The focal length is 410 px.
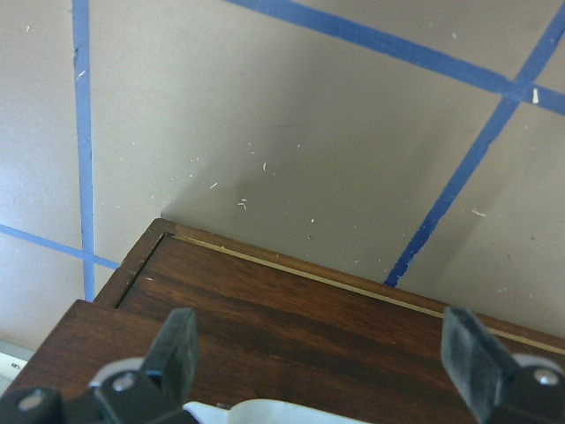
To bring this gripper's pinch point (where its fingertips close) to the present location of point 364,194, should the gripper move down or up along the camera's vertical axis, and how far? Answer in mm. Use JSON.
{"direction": "up", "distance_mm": 49}

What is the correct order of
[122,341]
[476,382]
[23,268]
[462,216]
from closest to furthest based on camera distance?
1. [476,382]
2. [122,341]
3. [462,216]
4. [23,268]

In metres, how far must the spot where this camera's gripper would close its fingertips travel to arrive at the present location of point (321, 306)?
0.124

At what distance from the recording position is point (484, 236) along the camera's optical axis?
269mm

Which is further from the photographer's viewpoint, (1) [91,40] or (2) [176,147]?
(2) [176,147]

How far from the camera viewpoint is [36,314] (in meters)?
0.420

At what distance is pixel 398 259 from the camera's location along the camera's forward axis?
0.964ft

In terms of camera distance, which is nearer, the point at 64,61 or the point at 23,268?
the point at 64,61

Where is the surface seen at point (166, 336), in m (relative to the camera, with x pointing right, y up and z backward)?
(-0.037, -0.037, -0.123)

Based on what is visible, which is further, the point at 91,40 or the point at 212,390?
the point at 91,40

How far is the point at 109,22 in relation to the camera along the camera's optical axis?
231 mm

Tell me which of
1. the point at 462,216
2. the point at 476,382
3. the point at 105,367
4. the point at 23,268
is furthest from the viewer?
the point at 23,268

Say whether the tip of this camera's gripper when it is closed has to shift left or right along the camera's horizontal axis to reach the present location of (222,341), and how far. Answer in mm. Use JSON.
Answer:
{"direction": "left", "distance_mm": 50}

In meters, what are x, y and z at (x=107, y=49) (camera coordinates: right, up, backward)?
(-0.107, 0.094, -0.241)

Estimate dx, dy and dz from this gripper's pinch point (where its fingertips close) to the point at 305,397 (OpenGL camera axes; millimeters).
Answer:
(-3, -61, -61)

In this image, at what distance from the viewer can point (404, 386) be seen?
0.244m

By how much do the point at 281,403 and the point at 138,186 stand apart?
7.19 inches

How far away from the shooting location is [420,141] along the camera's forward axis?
0.785 feet

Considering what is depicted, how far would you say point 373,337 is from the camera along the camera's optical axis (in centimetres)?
26.9

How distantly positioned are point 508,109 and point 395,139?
0.060 m

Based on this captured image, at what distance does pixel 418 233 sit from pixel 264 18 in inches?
6.49

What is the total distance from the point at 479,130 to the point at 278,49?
0.120 meters

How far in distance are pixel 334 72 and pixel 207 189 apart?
4.70 inches

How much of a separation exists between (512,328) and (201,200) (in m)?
0.245

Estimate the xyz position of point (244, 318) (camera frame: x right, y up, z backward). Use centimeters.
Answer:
(-2.8, -6.7, -25.7)

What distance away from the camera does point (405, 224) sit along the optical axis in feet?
0.904

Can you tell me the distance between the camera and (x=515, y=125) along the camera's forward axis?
0.224 metres
